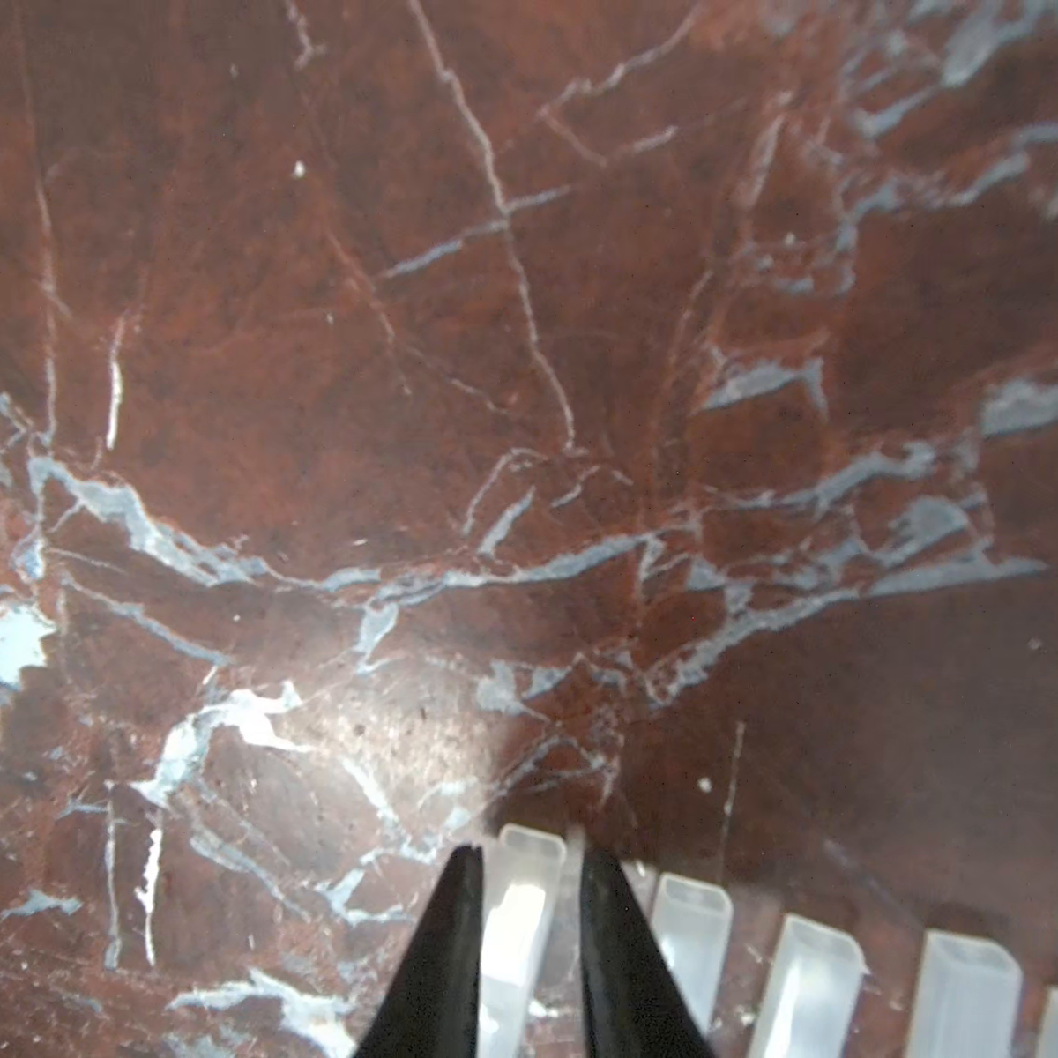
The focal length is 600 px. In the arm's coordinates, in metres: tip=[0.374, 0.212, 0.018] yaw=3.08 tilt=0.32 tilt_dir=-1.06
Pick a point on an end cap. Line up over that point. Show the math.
End cap: at (520, 906)
Spot straight below the gripper: (536, 839)
Gap right in the picture ≈ -0.002 m
Gap up in the picture ≈ -0.011 m
Picture right, in the arm's axes = (cos(yaw), sin(yaw)) = (cos(3.08), sin(3.08)) = (-0.998, 0.062)
Picture up, in the arm's axes = (-sin(yaw), cos(yaw)) = (-0.062, -0.998)
Move = gap right × picture right + gap up × picture up = -0.002 × (-0.998, 0.062) + (-0.011) × (-0.062, -0.998) = (0.003, 0.011) m
New position = tip + move = (0.374, 0.212) + (0.003, 0.011) = (0.377, 0.223) m
Length of the move = √(0.003² + 0.011²) = 0.011 m
Lined up to begin with (within 0.02 m)? 0.011 < 0.02, so yes
